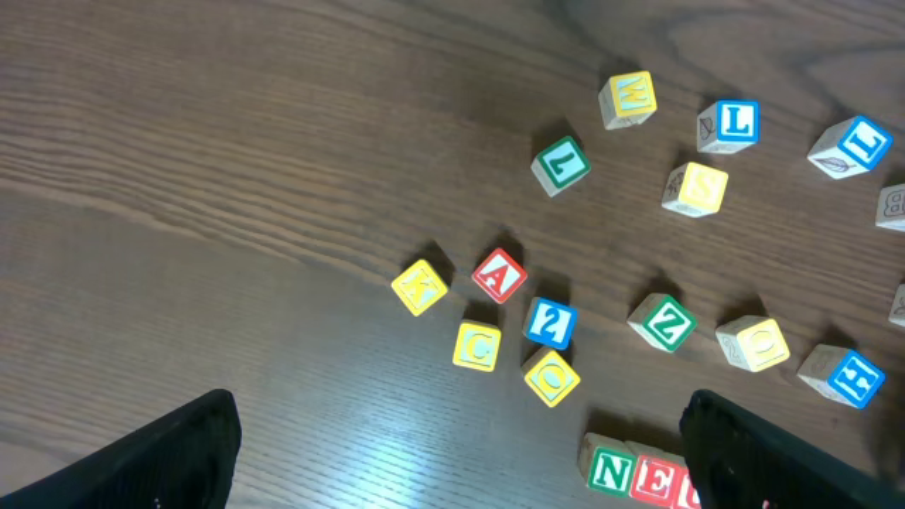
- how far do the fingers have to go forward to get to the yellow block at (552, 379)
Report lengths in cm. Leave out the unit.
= 18.0
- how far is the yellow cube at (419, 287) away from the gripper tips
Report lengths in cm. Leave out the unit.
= 23.3
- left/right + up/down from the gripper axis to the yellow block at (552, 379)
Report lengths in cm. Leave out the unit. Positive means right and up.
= 6.8, -14.8
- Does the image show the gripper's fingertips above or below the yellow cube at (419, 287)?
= below
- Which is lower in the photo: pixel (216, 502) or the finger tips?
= pixel (216, 502)
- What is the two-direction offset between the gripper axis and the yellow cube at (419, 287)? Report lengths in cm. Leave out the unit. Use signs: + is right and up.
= -2.6, -9.2
